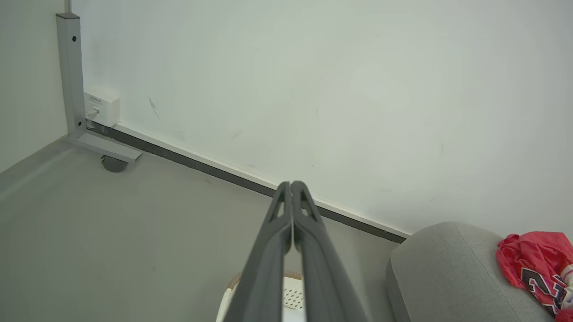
### dist the spot at (411,150) to the spot at (212,284)?
(A) 144.7 centimeters
(B) 69.9 centimeters
B

### The spot at (476,176) or the spot at (415,32): which one is farther away from the camera?
(A) the spot at (476,176)
(B) the spot at (415,32)
A

### Estimate the camera's range to the spot at (411,150).
(A) 232.8 centimeters
(B) 70.1 centimeters
(C) 156.0 centimeters
(D) 104.5 centimeters
B

### i need the depth for the spot at (212,284)
(A) 52.1 centimeters
(B) 36.3 centimeters
A

### Tell me the distance from the viewpoint to the spot at (228,37).
(A) 125.2 centimeters
(B) 83.0 centimeters
(C) 55.0 centimeters
C

### How far back from the lens is the spot at (379,120)?
(A) 65.4 centimeters
(B) 133.1 centimeters
A

